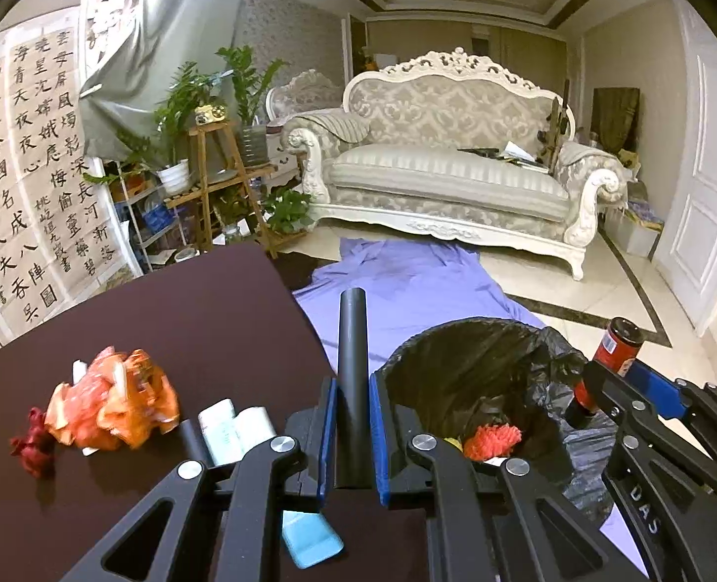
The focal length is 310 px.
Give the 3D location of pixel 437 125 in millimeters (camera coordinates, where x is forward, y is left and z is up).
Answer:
(1728, -518, 1087)

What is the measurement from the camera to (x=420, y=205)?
1490mm

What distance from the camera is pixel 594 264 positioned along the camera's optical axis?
1.477 meters

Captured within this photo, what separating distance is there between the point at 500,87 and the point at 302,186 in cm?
147.7

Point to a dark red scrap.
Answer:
(32, 448)

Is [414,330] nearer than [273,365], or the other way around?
[273,365]

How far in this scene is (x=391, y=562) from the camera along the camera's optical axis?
0.099m

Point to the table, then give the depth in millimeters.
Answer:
[200, 324], 240 millimeters

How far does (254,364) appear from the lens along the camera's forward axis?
204mm

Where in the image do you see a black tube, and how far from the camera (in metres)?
(193, 436), 0.146 metres

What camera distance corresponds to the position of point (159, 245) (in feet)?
4.466

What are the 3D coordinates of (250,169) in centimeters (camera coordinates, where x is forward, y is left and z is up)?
(127.4, 49.8, 57.6)

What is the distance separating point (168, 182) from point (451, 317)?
131.5 cm

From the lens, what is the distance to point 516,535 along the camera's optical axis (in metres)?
0.042

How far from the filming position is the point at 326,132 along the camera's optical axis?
1468mm

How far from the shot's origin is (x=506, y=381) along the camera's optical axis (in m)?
0.344

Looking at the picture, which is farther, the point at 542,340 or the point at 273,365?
the point at 542,340

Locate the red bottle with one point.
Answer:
(618,349)

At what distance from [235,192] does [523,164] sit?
4.821 feet

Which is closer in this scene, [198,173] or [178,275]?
[178,275]

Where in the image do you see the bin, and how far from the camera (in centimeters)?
(477, 359), 34.6 centimeters

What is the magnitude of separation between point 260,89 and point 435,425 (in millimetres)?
1553
